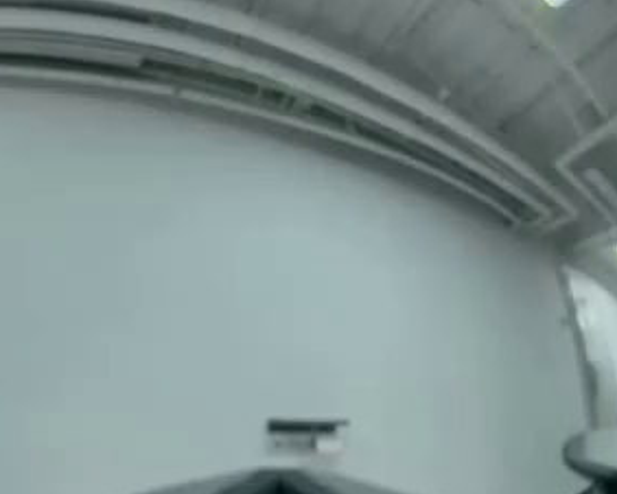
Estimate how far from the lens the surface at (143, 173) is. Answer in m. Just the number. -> 1.283
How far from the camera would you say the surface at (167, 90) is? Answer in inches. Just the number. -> 57.0
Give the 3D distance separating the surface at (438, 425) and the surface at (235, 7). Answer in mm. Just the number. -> 2246
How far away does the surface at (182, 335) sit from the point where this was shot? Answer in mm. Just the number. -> 1033
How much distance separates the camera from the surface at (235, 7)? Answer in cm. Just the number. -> 150.1
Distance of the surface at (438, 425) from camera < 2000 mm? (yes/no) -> yes
